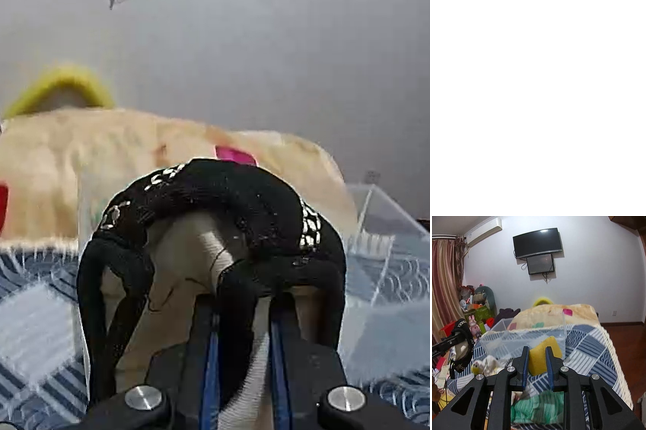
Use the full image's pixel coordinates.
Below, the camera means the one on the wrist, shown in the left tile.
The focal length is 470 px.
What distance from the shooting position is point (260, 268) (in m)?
0.104

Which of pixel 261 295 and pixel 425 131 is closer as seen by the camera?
pixel 261 295

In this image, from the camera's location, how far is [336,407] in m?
0.074

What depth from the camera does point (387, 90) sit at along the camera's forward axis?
176.7 cm

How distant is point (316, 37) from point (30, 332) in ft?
5.165

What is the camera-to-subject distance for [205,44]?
5.010ft

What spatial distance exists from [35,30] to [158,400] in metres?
1.547

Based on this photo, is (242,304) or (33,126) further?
(33,126)

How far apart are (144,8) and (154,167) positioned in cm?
90.1

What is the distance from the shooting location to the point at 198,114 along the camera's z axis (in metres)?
1.645

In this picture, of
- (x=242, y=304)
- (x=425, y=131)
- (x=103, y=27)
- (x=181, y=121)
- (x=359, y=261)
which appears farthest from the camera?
(x=425, y=131)

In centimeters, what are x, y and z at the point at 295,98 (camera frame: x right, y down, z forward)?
(30.0, -43.6, 169.9)

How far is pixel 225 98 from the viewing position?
5.379 feet

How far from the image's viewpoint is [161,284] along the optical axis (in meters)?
0.115

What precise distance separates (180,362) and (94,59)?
1.527 metres

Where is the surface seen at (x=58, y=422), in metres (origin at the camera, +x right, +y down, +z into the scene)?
(-0.089, 0.117, 0.236)

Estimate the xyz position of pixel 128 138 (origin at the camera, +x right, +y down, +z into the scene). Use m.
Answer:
(-0.152, -0.132, 0.805)

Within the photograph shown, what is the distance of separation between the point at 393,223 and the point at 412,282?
0.053m

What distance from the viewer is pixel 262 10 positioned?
1.508 metres

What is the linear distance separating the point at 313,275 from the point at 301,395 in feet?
0.108

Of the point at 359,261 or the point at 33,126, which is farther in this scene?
the point at 33,126

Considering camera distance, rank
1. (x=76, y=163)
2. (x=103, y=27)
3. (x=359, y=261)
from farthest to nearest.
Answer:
(x=103, y=27), (x=76, y=163), (x=359, y=261)

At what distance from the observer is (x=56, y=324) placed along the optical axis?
303mm
